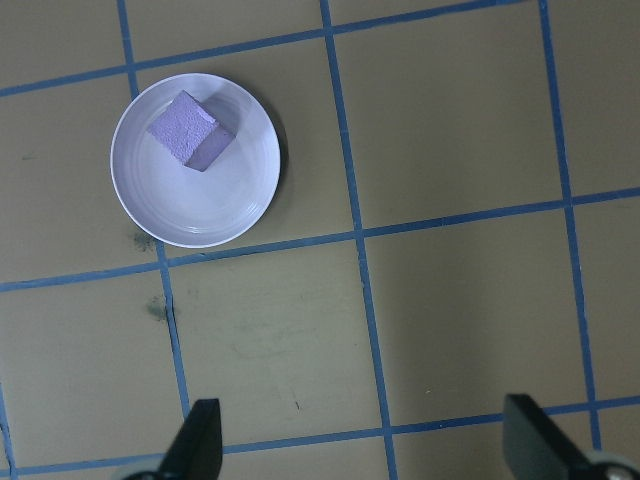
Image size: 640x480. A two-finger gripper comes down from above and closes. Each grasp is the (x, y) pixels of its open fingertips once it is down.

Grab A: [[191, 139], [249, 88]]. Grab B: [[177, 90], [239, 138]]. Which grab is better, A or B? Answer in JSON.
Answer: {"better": "B", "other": "finger_hits_object"}

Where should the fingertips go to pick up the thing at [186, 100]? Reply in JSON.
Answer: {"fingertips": [[167, 160], [224, 108]]}

